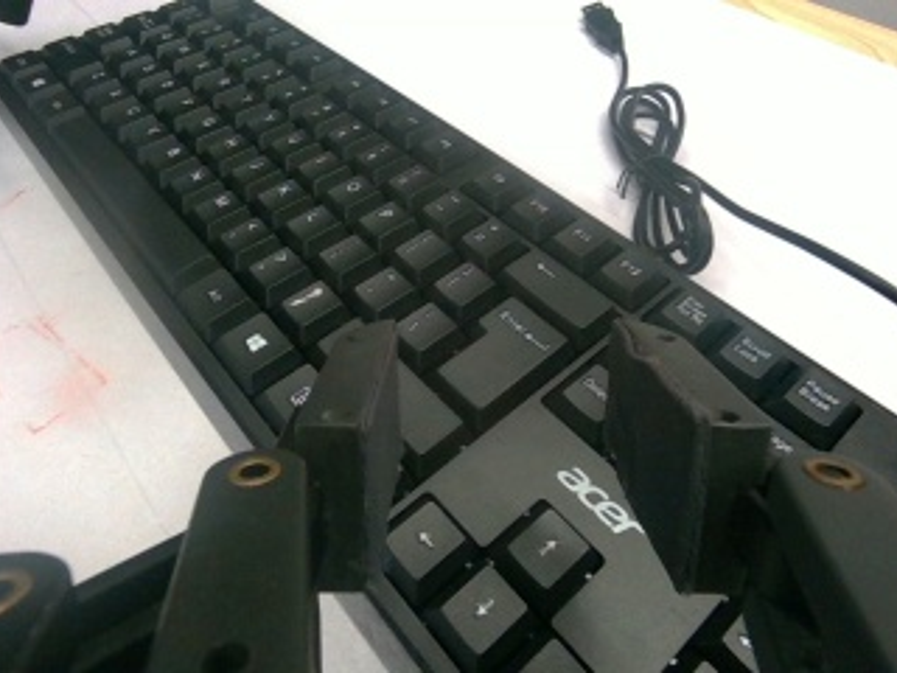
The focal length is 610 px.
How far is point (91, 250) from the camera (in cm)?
21.7
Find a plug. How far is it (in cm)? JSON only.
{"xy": [606, 35], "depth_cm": 31.7}
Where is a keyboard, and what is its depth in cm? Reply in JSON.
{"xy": [301, 208], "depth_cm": 20.4}
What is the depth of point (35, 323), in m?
0.196
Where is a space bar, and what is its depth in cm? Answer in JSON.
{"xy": [144, 217], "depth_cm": 20.3}
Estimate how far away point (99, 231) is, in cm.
20.6
